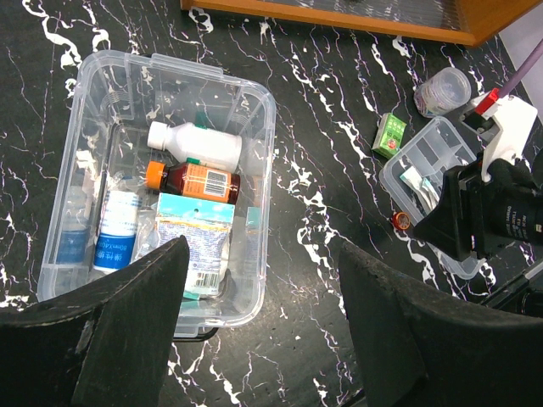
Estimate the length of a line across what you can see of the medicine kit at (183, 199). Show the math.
Physical size ≈ 16.6 cm
Endpoints: (59, 175), (267, 215)
Size in pixels = √((267 - 59)² + (215 - 175)²) = 212 px
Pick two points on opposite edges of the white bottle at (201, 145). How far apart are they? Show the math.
Physical size ≈ 10.1 cm
Endpoints: (148, 134), (240, 154)
Size in pixels = √((240 - 148)² + (154 - 134)²) = 94 px
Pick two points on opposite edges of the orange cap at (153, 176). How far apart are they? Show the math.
Physical size ≈ 2.8 cm
Endpoints: (151, 187), (157, 162)
Size in pixels = √((157 - 151)² + (187 - 162)²) = 26 px
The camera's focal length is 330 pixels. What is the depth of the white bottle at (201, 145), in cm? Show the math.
Distance from the camera = focal length · physical size / size in pixels = 330 · 10.1 / 94 = 35.5 cm
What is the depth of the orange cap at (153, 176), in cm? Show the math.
Distance from the camera = focal length · physical size / size in pixels = 330 · 2.8 / 26 = 35.5 cm
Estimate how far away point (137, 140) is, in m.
0.383
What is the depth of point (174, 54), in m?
0.414
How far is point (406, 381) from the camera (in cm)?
7.6
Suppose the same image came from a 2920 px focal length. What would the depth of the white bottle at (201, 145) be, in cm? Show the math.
Distance from the camera = focal length · physical size / size in pixels = 2920 · 10.1 / 94 = 313.7 cm
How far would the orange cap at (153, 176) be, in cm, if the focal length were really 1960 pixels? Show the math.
Distance from the camera = focal length · physical size / size in pixels = 1960 · 2.8 / 26 = 211.1 cm
